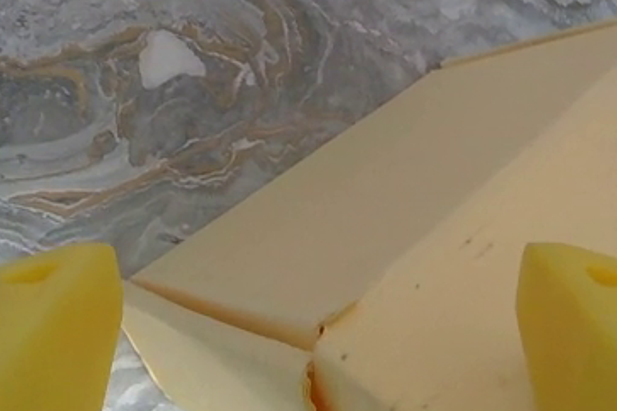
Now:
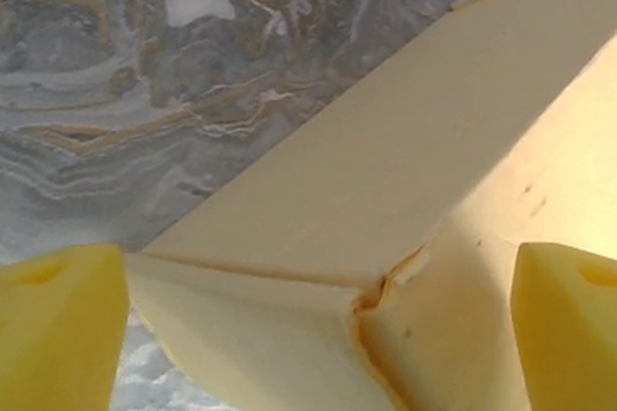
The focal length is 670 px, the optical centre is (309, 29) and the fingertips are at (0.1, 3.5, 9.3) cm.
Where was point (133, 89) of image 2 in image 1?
[113, 151]
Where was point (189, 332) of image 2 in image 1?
[172, 362]
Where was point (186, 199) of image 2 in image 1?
[165, 248]
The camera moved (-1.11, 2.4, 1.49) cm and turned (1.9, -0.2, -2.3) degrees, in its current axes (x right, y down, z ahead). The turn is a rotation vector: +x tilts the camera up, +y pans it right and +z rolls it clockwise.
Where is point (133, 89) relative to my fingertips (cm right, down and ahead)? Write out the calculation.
Match in image 1: (113, 151)
Lens distortion: small
Corrected for the turn = (113, 151) rotated by (-1.9, 0.2, 2.3) degrees = (109, 166)
Parallax in y = 166 - 89 = 77 px
Pixels from centre = 166 - 29 = 137 px
Depth = (focal length * move down - pixels from centre * move ahead) / parallax = (670 * 2.4 - 137 * 1.49) / 77 = (1608 - 204.13) / 77 = 1403.87 / 77 = 18.2 cm
Right of the camera = (x - centre x) * depth / focal length = (133 - 309) * 18.2 / 670 = -4.8 cm
Down from the camera = (y - centre y) * depth / focal length = (89 - 29) * 18.2 / 670 = 1.6 cm
Offset = (right, down, depth) - fingertips = (-4.8, 1.6, 18.2) - (0.1, 3.5, 9.3) = (-4.9, -1.9, 8.9) cm
Between the fingers? no
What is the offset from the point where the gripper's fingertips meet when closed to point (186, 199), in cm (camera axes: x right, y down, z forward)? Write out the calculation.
Match in image 1: (165, 248)
Lens distortion: small
Corrected for the turn = (165, 248) rotated by (-1.9, 0.2, 2.3) degrees = (157, 267)
Parallax in y = 267 - 199 = 68 px
Pixels from centre = 267 - 29 = 238 px
Depth = (focal length * move down - pixels from centre * move ahead) / parallax = (670 * 2.4 - 238 * 1.49) / 68 = (1608 - 354.62) / 68 = 1253.38 / 68 = 18.4 cm
Right of the camera = (x - centre x) * depth / focal length = (186 - 309) * 18.4 / 670 = -3.4 cm
Down from the camera = (y - centre y) * depth / focal length = (199 - 29) * 18.4 / 670 = 4.7 cm
Offset = (right, down, depth) - fingertips = (-3.4, 4.7, 18.4) - (0.1, 3.5, 9.3) = (-3.5, 1.2, 9.1) cm
Between the fingers? no
